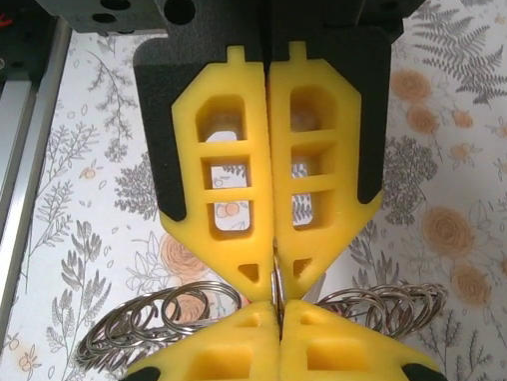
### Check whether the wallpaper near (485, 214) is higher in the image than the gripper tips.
yes

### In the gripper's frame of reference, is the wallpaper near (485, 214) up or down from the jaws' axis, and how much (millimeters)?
90 millimeters down

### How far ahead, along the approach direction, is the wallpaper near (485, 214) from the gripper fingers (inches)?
7.7 inches

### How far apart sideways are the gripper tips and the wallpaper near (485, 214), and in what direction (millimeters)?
169 millimeters to the right

